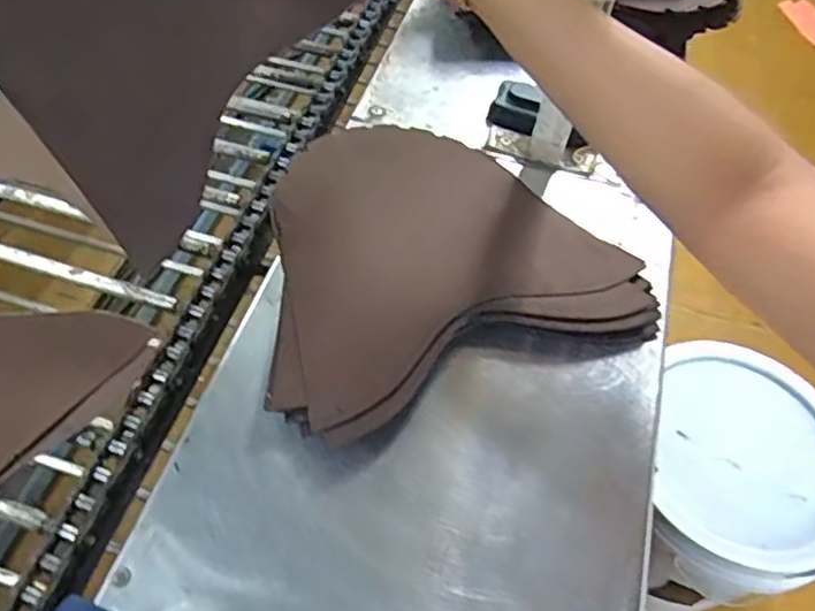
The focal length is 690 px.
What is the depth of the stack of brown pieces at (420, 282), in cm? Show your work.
Edge pixels: (279, 307), (657, 307)
Actual size ≈ 29.8 cm
Size in the image = 657 − 279 = 378 px
Distance from the camera = focal length × actual size ÷ size in the image = 690 × 29.8 ÷ 378 = 54.4 cm
